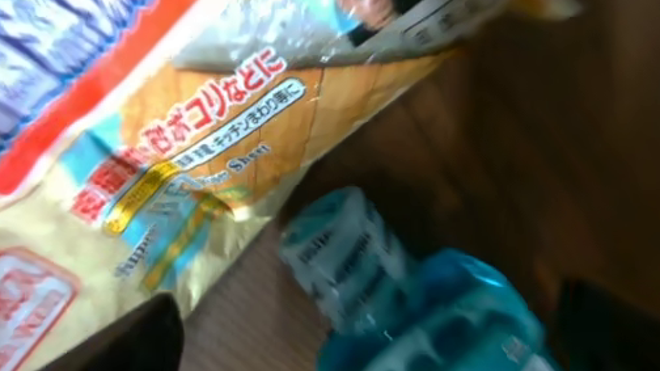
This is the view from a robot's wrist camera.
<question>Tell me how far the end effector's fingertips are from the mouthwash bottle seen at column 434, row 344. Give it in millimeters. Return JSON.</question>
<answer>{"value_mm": 36}</answer>
